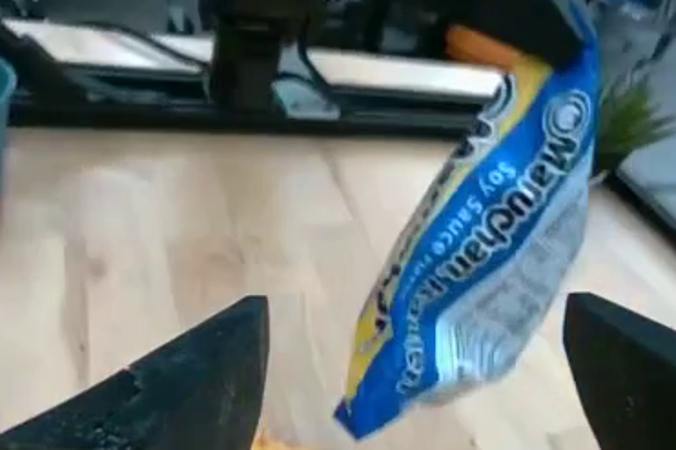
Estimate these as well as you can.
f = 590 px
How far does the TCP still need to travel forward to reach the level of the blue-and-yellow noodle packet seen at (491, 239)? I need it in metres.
0.053 metres
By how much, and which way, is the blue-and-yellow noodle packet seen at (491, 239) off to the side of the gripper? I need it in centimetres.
2.6 centimetres right
